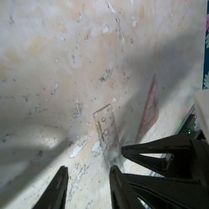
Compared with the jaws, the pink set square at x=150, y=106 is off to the right.
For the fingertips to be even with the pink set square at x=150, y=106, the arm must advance 0.132 m.
